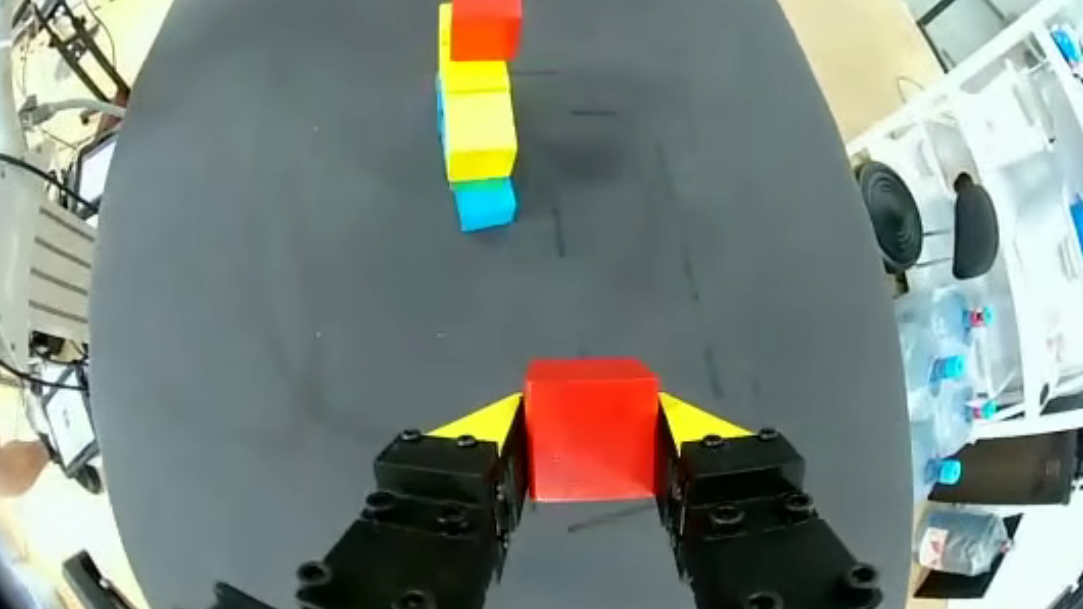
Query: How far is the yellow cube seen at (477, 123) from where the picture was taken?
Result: 174 millimetres
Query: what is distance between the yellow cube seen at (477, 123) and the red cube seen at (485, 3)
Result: 54 millimetres
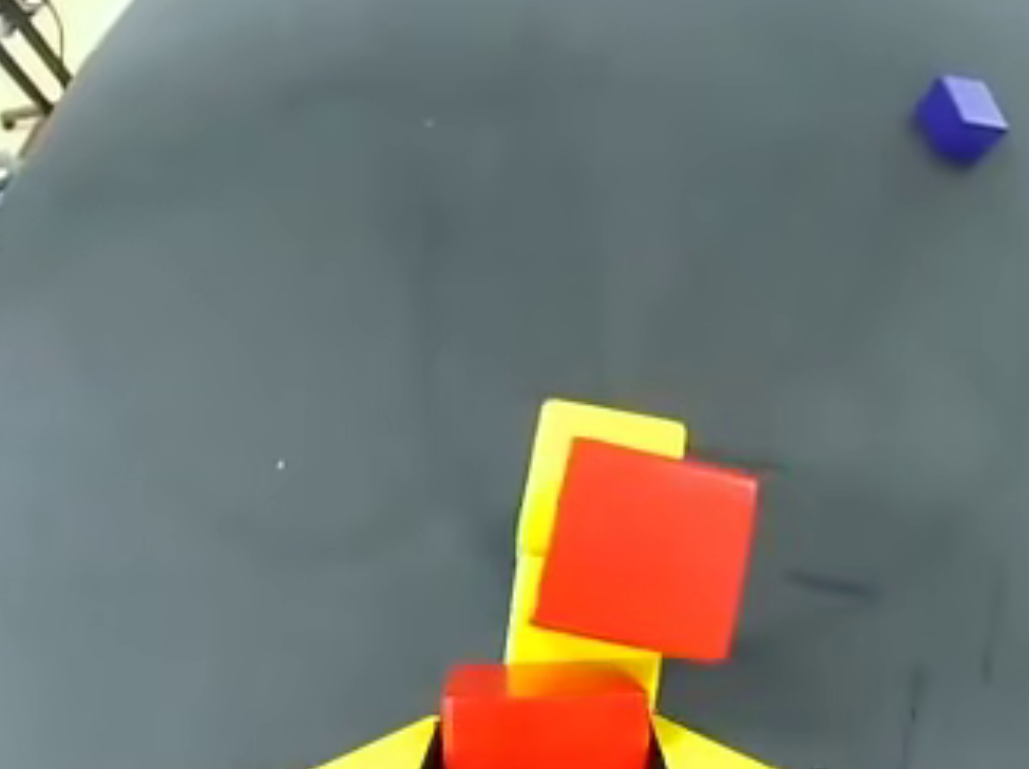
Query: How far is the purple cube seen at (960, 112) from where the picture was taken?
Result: 230 millimetres
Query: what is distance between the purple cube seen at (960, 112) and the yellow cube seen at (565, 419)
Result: 255 millimetres
